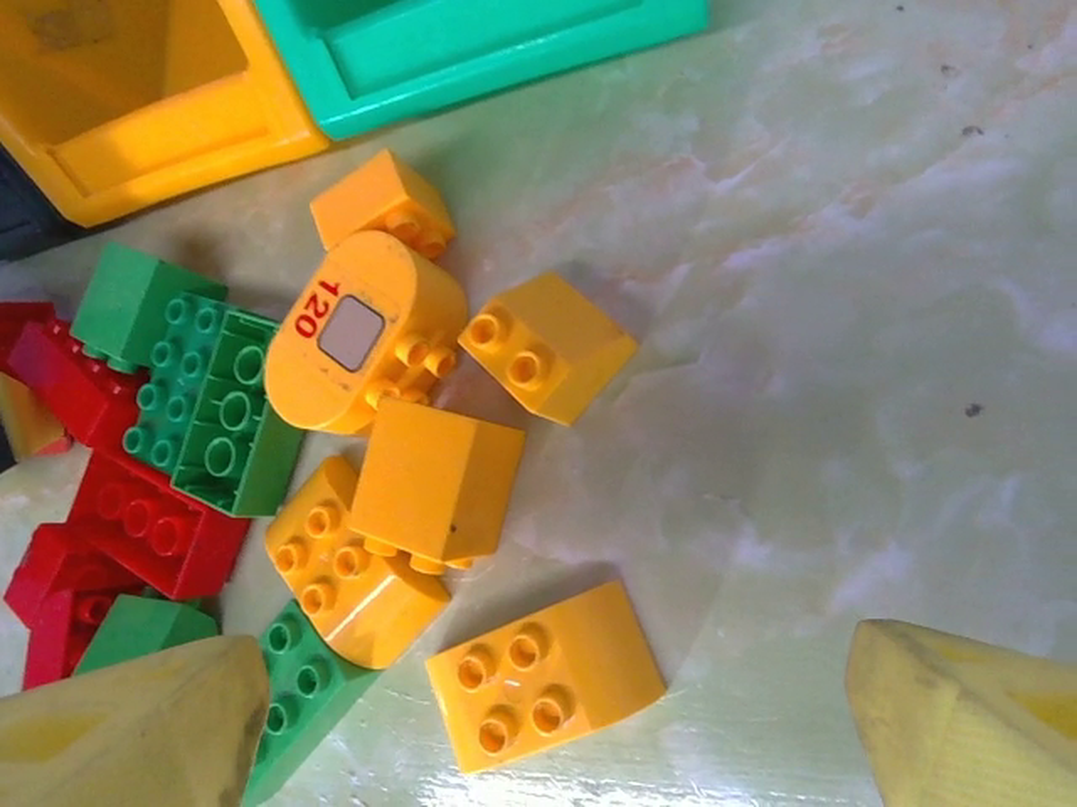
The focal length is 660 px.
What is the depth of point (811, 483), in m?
0.167
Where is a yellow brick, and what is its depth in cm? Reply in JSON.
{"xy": [541, 337], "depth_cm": 17.0}
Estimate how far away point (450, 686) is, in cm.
17.6
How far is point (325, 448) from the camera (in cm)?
22.7
